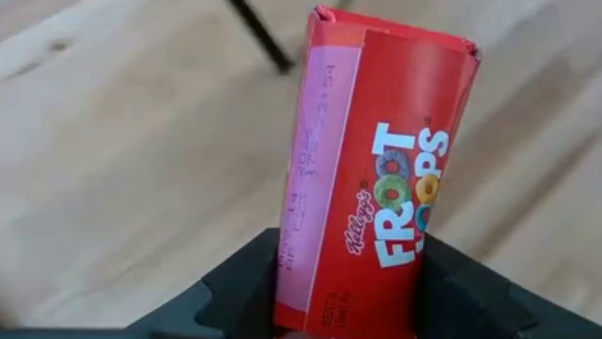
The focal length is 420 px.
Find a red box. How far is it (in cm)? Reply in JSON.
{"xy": [390, 70], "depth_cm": 8.1}
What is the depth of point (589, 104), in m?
0.37
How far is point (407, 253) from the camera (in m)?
0.08
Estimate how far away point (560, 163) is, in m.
0.35
